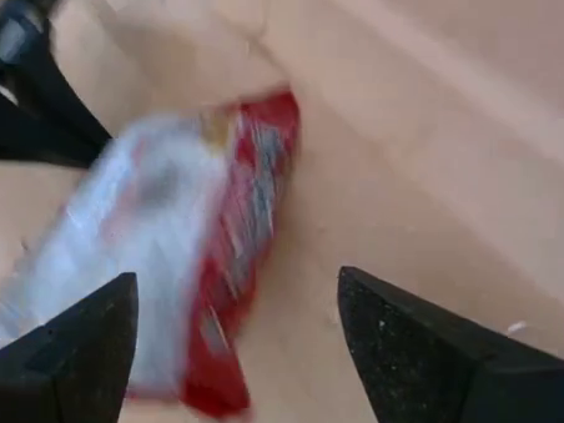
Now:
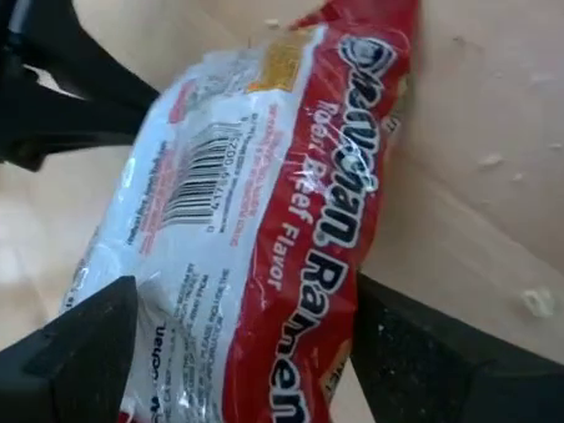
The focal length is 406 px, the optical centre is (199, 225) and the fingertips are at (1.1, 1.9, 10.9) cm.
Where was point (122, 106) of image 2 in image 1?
[72, 136]
